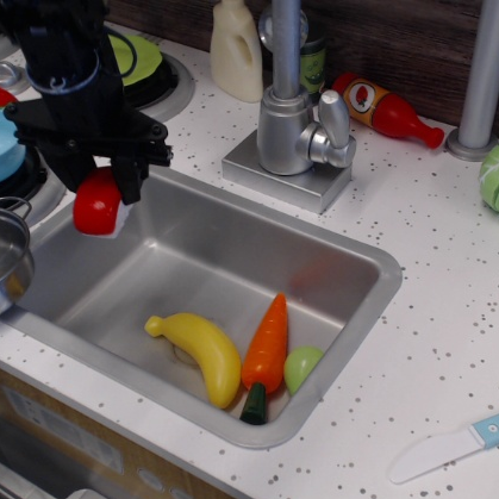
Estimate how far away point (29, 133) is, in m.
0.46
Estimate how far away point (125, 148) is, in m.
0.45
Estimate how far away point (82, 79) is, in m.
0.40
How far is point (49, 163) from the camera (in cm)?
46.6
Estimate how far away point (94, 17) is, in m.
0.39
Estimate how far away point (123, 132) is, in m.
0.44
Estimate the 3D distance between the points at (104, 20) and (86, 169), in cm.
12.7
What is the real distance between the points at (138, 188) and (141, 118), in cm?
5.2
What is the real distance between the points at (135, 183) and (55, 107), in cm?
7.1
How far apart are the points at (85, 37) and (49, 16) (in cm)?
2.0
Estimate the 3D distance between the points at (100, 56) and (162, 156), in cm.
6.9
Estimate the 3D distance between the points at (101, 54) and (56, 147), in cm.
7.2
